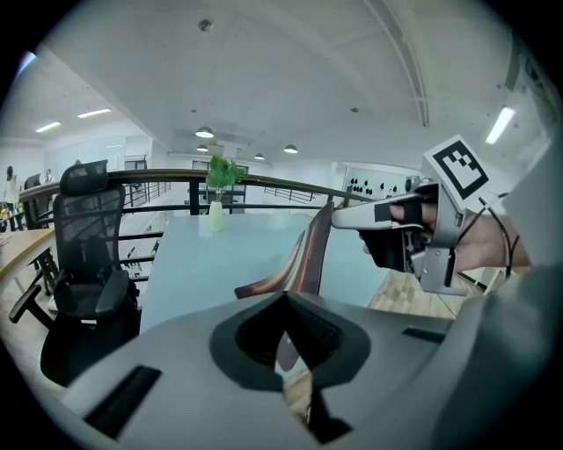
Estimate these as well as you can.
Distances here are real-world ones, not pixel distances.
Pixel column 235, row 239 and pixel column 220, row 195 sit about 0.187m from each other.
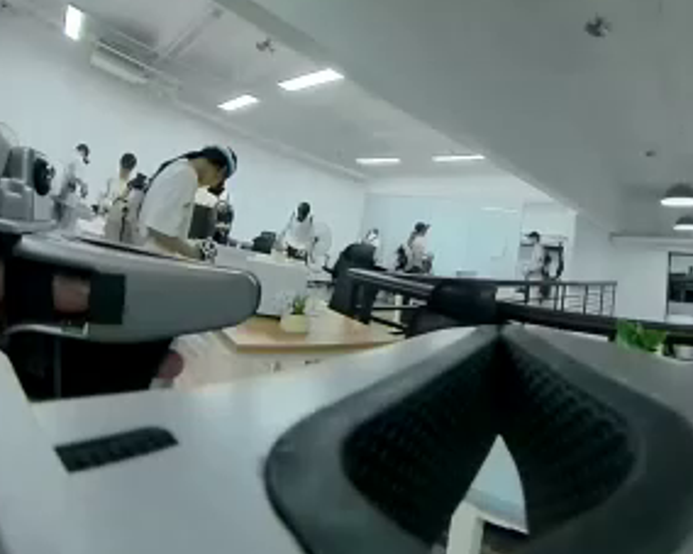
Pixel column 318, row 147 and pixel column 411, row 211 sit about 2.245m from each other.
